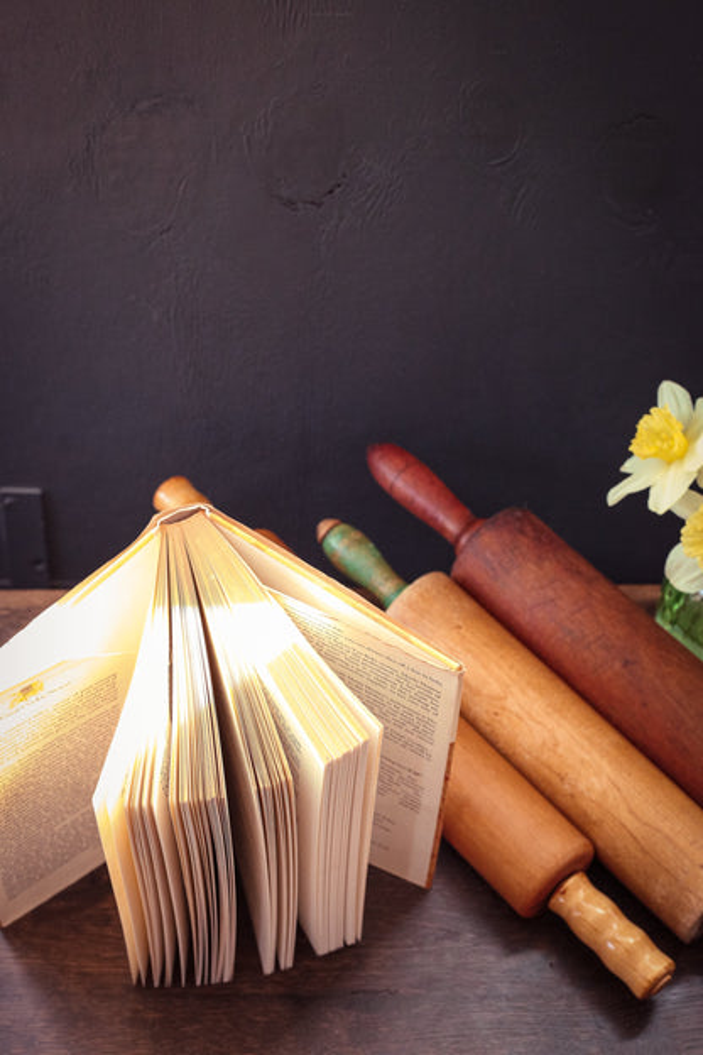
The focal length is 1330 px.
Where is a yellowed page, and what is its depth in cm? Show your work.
Pixel: (198, 776)
Edges: (174, 523), (215, 979)
Span in pixels = sqrt((215 - 174)^2 + (979 - 523)^2) = 458 px
Actual span: about 21.7 cm
Depth = focal length * actual span / span in pixels = 1330 * 21.7 / 458 = 63.0 cm
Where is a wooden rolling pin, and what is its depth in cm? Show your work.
Pixel: (519, 842)
Edges: (174, 477), (661, 984)
Span in pixels = sqrt((661 - 174)^2 + (984 - 477)^2) = 703 px
Actual span: about 38.1 cm
Depth = focal length * actual span / span in pixels = 1330 * 38.1 / 703 = 72.1 cm
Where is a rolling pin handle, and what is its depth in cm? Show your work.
Pixel: (612, 935)
Edges: (560, 883), (663, 988)
Span in pixels = sqrt((663 - 560)^2 + (988 - 883)^2) = 147 px
Actual span: about 7.6 cm
Depth = focal length * actual span / span in pixels = 1330 * 7.6 / 147 = 68.8 cm
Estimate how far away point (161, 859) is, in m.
0.635
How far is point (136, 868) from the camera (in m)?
0.633
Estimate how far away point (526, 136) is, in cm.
94.7
